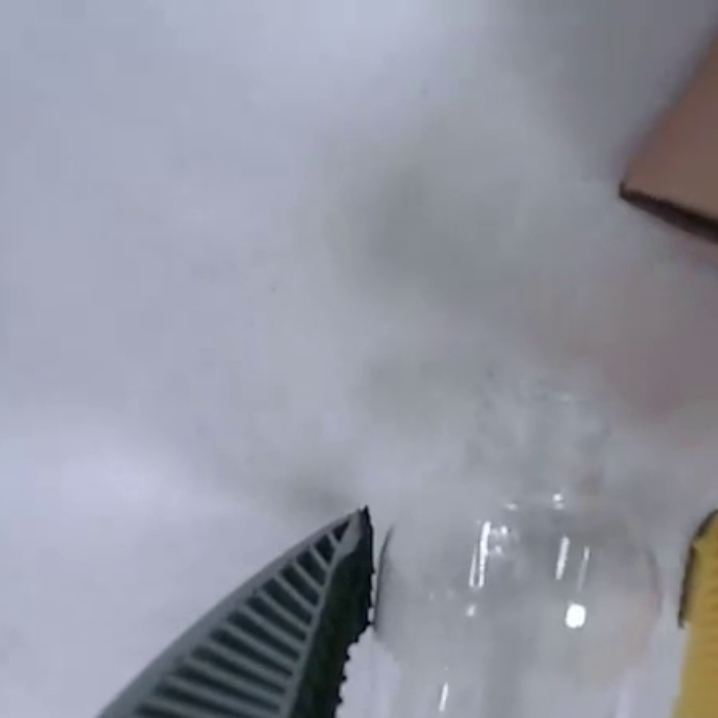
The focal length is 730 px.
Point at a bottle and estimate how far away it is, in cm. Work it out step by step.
Position in the image: (520, 596)
Edge pixels: (380, 573), (656, 573)
Size in the image = 656 - 380 = 276 px
Physical size: about 5.0 cm
Distance from the camera = focal length * physical size / size in the image = 730 * 5.0 / 276 = 13.2 cm
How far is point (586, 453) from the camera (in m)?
0.130
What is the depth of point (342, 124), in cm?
10.9
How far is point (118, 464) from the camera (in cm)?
13.0
